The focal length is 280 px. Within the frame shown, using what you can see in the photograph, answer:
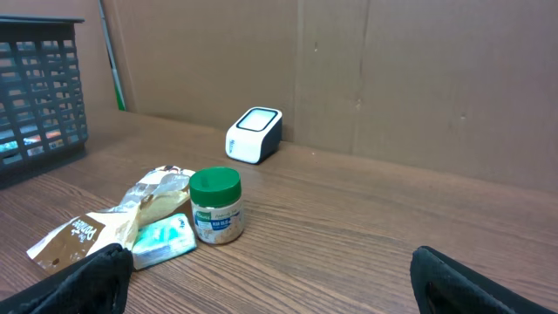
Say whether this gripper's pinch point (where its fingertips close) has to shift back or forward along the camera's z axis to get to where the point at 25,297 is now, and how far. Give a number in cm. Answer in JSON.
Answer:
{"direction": "back", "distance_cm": 3.3}

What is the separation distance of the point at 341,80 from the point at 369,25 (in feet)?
0.38

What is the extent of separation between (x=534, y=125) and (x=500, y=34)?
0.536ft

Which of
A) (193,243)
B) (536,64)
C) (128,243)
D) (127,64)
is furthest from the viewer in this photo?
(127,64)

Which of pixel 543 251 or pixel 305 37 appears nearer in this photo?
pixel 543 251

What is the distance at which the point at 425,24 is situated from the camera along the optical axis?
0.50 meters

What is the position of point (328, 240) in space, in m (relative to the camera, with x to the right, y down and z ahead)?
(0.070, 0.114, 0.383)

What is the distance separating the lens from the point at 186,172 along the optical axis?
0.44 m

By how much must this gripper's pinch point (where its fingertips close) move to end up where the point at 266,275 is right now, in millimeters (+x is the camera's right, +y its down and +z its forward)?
(-12, 104, 233)

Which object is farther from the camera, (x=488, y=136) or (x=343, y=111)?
(x=343, y=111)

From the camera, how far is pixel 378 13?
1.735 feet

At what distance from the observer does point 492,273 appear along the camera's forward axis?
33.0 cm

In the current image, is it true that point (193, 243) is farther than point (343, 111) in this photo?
No

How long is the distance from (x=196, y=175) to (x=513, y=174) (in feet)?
1.82

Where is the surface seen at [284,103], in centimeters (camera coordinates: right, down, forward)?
(2.0, -12.8, 68.9)

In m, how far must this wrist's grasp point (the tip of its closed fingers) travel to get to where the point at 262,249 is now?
0.29

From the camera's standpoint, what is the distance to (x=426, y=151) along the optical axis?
570mm

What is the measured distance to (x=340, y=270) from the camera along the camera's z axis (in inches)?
13.19

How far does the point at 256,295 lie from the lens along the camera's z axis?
30.3cm

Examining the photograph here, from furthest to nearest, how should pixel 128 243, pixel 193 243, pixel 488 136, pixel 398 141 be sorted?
pixel 398 141 → pixel 488 136 → pixel 193 243 → pixel 128 243

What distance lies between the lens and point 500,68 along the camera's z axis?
0.47 metres

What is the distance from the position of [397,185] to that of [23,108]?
0.68 meters

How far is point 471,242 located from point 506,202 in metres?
0.15

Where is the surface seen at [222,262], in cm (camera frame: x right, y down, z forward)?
(-6.6, 13.0, 34.7)

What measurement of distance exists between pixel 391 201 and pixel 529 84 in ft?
0.97

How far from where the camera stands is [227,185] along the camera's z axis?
0.35 meters

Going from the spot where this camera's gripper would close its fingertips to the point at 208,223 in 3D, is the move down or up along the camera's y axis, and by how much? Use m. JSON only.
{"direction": "down", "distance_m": 0.050}
